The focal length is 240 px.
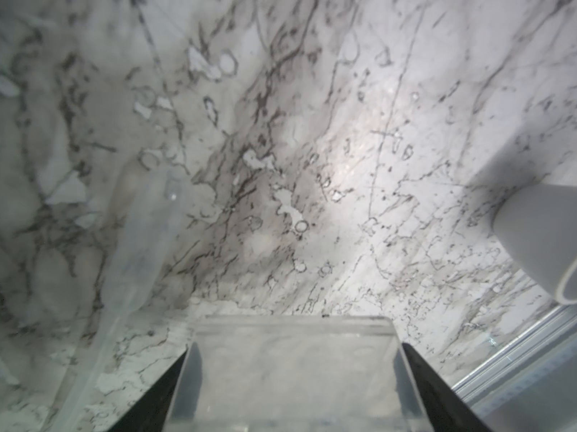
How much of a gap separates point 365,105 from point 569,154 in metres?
0.110

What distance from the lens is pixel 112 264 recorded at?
0.087m

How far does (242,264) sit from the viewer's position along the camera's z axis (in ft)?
0.326

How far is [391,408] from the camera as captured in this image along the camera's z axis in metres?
0.066

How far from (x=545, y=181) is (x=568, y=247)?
0.045 meters

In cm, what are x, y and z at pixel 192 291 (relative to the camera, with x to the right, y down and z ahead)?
(-3.9, 2.9, 10.0)

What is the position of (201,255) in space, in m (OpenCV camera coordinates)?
(-0.033, 0.014, 0.093)

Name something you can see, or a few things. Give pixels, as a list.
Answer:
- clear plastic rack (294, 382)
- clear dropper (137, 231)

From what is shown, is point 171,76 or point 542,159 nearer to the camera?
point 171,76

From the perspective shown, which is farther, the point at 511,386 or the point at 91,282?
the point at 511,386

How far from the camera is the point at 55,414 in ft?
0.385

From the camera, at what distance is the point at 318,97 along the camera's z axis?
0.076 m

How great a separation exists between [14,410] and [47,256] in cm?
8.7

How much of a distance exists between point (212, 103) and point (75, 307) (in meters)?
0.088

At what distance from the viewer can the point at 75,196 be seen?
7.5cm

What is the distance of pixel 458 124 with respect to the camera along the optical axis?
9.0 centimetres

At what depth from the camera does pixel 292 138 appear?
3.15 inches

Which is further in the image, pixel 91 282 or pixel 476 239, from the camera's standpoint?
pixel 476 239
